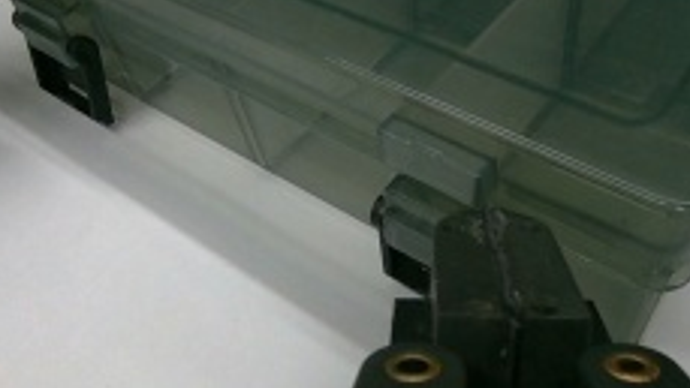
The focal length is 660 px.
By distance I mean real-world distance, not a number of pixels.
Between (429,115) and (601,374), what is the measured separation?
5.4cm

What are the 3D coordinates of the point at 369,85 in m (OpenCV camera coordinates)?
(0.004, -0.018, 0.111)

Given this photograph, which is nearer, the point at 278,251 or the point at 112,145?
the point at 278,251

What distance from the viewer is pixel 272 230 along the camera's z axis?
0.156 meters

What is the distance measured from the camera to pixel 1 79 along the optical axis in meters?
0.209

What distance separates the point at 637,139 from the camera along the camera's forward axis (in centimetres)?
9.4

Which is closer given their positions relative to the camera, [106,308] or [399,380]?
[399,380]

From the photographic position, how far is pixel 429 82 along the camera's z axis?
0.351 feet

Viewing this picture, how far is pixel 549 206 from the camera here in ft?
0.313

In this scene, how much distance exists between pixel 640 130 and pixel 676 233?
1.8cm

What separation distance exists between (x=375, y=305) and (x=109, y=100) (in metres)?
0.103

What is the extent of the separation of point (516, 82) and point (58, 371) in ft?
0.358

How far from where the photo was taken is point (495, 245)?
0.085 metres

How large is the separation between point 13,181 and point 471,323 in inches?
5.87

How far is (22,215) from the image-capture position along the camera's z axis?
17.2 cm

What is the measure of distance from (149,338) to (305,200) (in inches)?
1.84

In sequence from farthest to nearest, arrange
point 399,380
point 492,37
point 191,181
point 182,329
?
point 191,181, point 182,329, point 492,37, point 399,380

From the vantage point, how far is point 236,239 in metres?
0.156

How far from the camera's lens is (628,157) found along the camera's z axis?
92 millimetres

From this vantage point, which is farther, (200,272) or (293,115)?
(200,272)

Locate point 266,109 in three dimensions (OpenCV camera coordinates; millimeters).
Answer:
(-16, -17, 141)

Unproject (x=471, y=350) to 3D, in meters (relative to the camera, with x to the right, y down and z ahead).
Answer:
(0.014, 0.017, 0.069)

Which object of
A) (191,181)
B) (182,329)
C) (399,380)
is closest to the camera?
(399,380)
